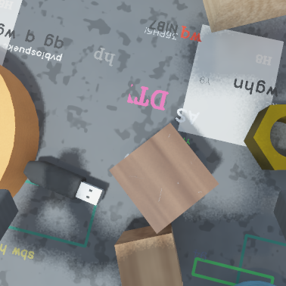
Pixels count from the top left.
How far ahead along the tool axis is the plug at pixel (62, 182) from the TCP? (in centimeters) 3.1 centimeters.
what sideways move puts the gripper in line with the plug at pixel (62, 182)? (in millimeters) Close to 44 millimeters left.
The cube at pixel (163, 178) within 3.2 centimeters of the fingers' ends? yes
